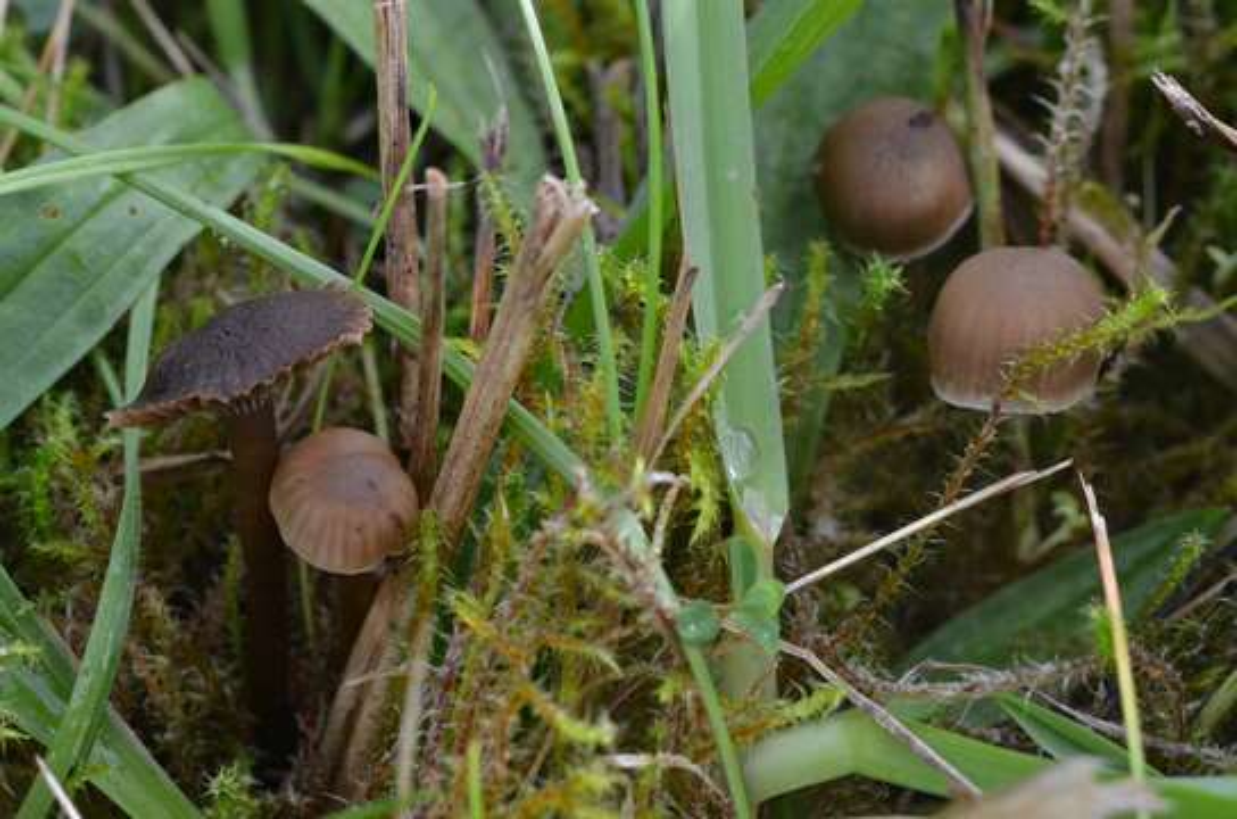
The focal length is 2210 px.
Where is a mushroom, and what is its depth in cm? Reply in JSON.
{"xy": [248, 422], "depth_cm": 17.2}
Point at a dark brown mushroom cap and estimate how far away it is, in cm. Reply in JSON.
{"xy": [246, 353], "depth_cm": 16.3}
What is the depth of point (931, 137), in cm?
20.2
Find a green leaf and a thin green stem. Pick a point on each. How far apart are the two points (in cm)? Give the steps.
Green leaf: pixel (1063, 597), depth ≈ 19.5 cm
Thin green stem: pixel (374, 242), depth ≈ 17.2 cm
Offset in the image plane ≈ 6.5 cm
Depth offset = 19.5 - 17.2 = 2.3 cm
Straight-line distance = sqrt(offset in the image plane^2 + depth offset^2) = sqrt(6.5^2 + 2.3^2) = 6.9 cm
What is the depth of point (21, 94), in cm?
21.1
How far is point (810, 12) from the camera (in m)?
0.180
